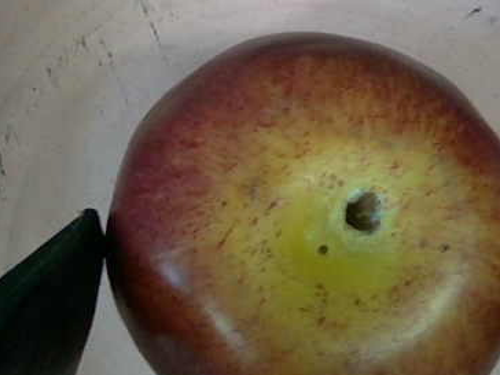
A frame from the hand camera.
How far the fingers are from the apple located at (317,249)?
2.4 centimeters
